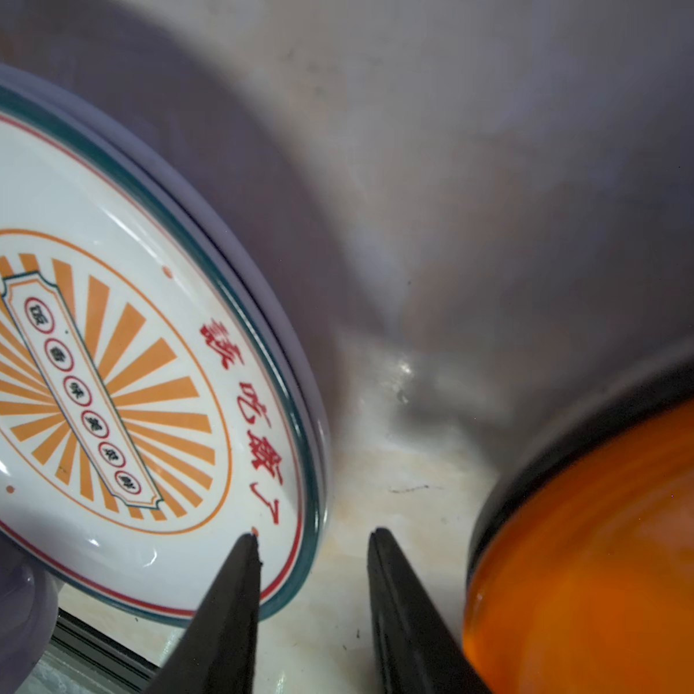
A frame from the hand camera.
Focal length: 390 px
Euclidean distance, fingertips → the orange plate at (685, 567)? Around 8.1 centimetres.
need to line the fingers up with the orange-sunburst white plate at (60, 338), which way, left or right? Left.
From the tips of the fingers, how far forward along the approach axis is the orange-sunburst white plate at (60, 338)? Around 4.5 centimetres.
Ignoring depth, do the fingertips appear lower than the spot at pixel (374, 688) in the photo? No.
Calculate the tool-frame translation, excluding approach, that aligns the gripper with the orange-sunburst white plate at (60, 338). Left: 7.7 centimetres / up: 3.2 centimetres.
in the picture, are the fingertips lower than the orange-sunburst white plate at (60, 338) Yes.
